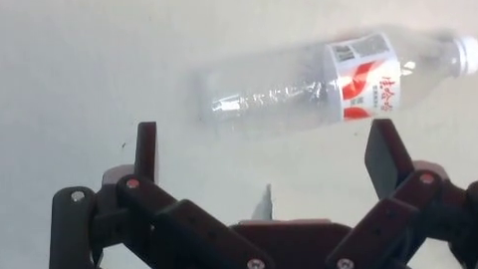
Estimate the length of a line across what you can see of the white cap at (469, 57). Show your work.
True span ≈ 3.0 cm
Endpoints: (467, 36), (471, 73)
Span in the image = √((471 - 467)² + (73 - 36)²) = 37 px
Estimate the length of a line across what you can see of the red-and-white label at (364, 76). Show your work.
True span ≈ 4.8 cm
Endpoints: (338, 83), (399, 69)
Span in the image = √((399 - 338)² + (83 - 69)²) = 63 px
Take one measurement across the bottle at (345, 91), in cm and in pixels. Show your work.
True span ≈ 6.8 cm
Endpoints: (334, 41), (351, 119)
Span in the image = √((351 - 334)² + (119 - 41)²) = 80 px
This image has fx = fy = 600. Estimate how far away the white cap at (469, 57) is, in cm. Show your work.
Distance from the camera = focal length · true span / span in the image = 600 · 3.0 / 37 = 48.6 cm
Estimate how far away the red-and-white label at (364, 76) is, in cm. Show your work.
Distance from the camera = focal length · true span / span in the image = 600 · 4.8 / 63 = 45.7 cm
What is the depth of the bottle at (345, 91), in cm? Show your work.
Distance from the camera = focal length · true span / span in the image = 600 · 6.8 / 80 = 51.0 cm
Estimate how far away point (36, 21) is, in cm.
51.2
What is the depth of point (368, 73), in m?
0.486
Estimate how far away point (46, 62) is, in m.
0.536
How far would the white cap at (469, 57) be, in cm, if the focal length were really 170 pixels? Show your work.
Distance from the camera = focal length · true span / span in the image = 170 · 3.0 / 37 = 13.8 cm
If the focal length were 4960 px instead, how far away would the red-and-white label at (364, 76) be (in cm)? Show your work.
Distance from the camera = focal length · true span / span in the image = 4960 · 4.8 / 63 = 377.9 cm
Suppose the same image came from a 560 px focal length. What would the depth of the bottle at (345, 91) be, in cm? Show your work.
Distance from the camera = focal length · true span / span in the image = 560 · 6.8 / 80 = 47.6 cm
